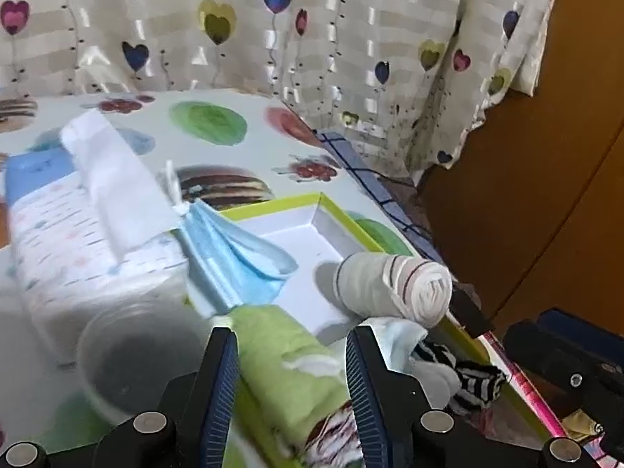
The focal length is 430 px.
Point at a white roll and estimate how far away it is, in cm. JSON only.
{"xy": [369, 284], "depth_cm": 27.2}
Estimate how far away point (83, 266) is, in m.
0.198
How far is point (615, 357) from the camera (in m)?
0.160
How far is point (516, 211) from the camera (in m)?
0.920
